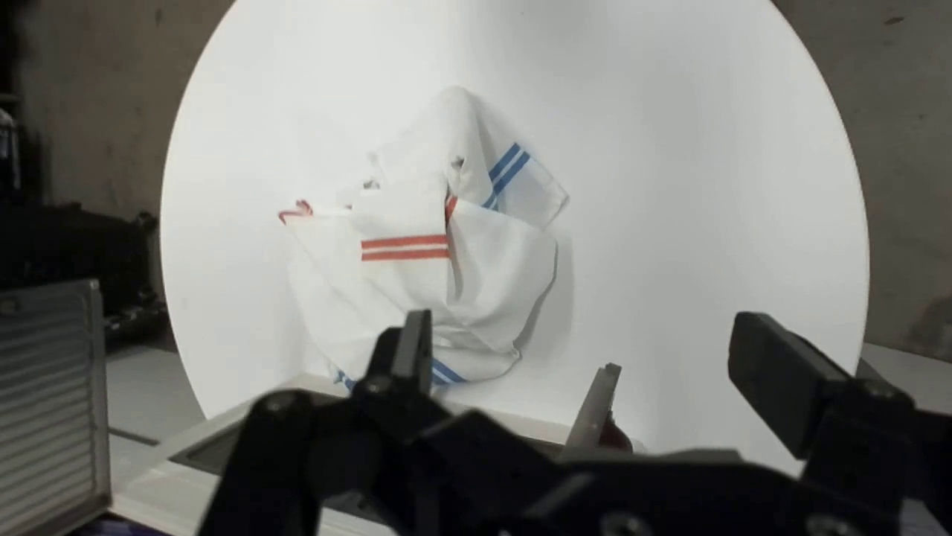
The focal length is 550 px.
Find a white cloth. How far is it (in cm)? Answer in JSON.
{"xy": [421, 248], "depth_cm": 57.1}
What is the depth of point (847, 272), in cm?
53.2
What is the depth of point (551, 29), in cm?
59.3
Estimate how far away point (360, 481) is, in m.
0.115
